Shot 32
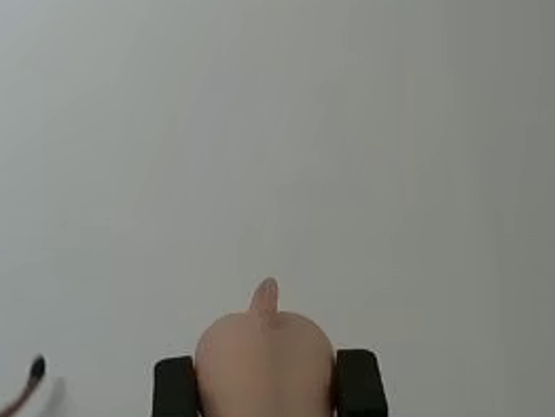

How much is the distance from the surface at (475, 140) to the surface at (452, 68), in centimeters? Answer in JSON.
{"answer_cm": 3.8}

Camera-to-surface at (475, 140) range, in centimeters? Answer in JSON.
{"answer_cm": 29.7}

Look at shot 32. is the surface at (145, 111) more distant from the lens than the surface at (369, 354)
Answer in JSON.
{"answer": true}

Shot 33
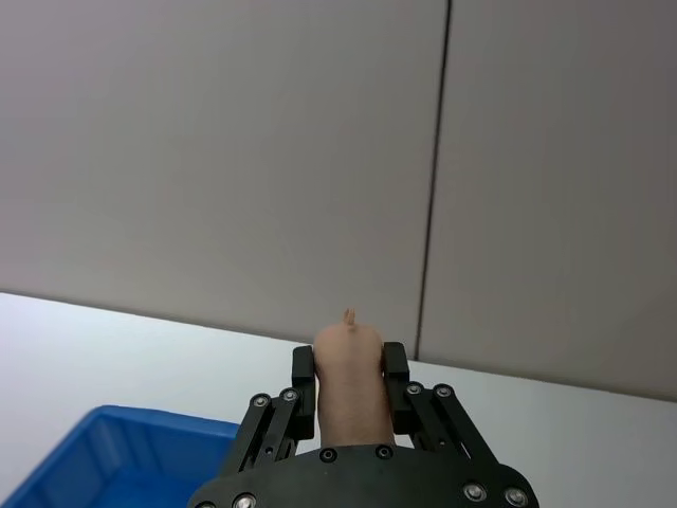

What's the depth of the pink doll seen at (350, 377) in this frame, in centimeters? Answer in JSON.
{"answer_cm": 15.2}

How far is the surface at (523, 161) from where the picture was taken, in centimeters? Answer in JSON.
{"answer_cm": 38.0}

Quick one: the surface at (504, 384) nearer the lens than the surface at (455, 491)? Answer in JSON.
{"answer": false}

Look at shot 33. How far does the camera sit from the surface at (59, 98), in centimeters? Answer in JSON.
{"answer_cm": 48.6}

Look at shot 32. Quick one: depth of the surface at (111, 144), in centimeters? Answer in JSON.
{"answer_cm": 29.4}

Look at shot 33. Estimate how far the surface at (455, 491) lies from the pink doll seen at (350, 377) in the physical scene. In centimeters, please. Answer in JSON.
{"answer_cm": 5.8}

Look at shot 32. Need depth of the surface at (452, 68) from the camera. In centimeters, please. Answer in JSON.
{"answer_cm": 32.0}

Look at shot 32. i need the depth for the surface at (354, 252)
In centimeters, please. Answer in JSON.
{"answer_cm": 26.7}

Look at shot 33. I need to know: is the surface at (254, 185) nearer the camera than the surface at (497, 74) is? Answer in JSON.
{"answer": false}

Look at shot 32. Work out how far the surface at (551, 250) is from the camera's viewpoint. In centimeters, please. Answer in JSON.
{"answer_cm": 26.8}

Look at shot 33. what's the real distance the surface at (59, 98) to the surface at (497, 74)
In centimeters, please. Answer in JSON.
{"answer_cm": 48.3}

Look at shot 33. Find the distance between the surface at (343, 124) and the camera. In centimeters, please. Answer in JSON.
{"answer_cm": 41.0}

